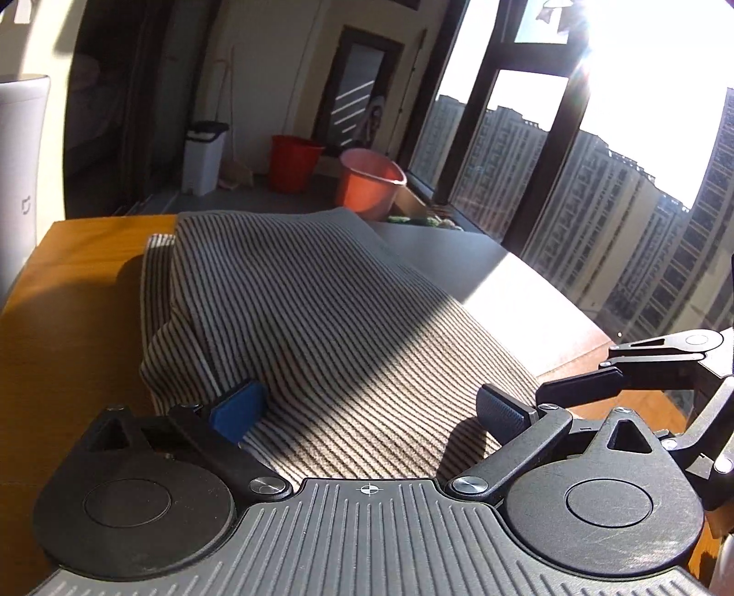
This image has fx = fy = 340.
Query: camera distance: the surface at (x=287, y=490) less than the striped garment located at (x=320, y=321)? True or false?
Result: True
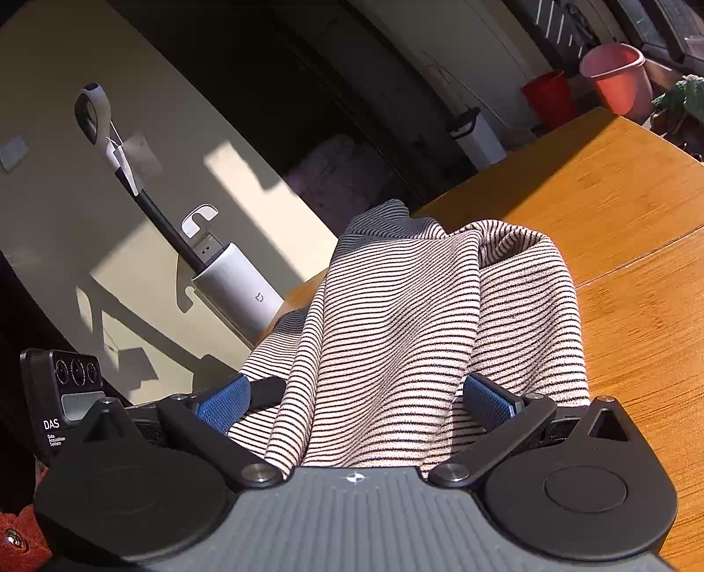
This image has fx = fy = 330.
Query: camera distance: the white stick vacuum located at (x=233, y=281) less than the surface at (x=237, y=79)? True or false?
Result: True
